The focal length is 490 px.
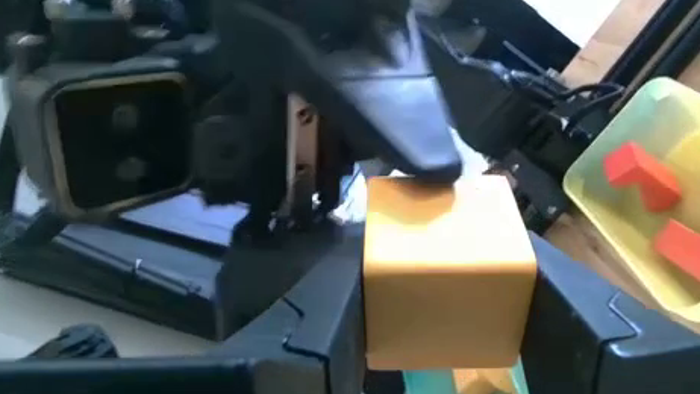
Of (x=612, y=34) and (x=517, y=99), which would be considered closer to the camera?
(x=517, y=99)

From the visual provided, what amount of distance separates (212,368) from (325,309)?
0.119ft

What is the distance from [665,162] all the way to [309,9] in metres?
0.410

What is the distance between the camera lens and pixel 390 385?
0.611 meters

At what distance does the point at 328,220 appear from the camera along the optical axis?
16.9 cm

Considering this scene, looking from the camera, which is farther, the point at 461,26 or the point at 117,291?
the point at 461,26

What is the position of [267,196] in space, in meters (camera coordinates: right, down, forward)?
(-0.027, 0.000, 0.167)

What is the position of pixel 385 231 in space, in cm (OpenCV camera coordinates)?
(0.7, 0.7, 9.6)

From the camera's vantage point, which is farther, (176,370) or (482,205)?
(482,205)

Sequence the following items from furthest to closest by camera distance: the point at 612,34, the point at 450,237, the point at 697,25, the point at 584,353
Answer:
the point at 612,34, the point at 697,25, the point at 450,237, the point at 584,353

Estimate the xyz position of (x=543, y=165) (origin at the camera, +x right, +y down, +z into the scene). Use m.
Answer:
(0.207, -0.033, 0.512)

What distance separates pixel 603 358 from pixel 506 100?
432mm

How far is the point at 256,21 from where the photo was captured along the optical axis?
0.139 metres

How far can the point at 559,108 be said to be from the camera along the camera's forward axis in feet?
1.583

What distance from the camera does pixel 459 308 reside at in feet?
0.295

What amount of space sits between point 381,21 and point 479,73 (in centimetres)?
34.7

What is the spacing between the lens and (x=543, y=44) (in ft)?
2.738

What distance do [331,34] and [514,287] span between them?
9.5 cm

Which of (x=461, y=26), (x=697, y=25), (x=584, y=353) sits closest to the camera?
(x=584, y=353)

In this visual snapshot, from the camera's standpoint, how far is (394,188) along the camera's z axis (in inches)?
4.26

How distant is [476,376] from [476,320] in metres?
0.434

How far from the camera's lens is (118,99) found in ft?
0.501

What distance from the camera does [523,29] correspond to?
0.824 metres
